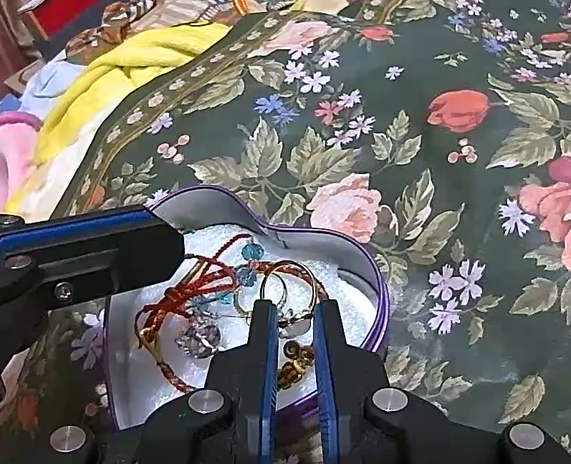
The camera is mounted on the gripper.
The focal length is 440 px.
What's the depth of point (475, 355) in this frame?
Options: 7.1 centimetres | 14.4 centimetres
14.4 centimetres
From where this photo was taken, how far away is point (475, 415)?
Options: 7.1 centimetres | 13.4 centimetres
13.4 centimetres
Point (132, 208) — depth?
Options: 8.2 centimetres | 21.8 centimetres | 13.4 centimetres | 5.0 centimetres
13.4 centimetres
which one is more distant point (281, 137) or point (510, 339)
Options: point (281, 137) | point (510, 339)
point (281, 137)
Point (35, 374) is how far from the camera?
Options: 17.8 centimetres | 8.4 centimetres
17.8 centimetres
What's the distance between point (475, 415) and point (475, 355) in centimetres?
2.2 centimetres.
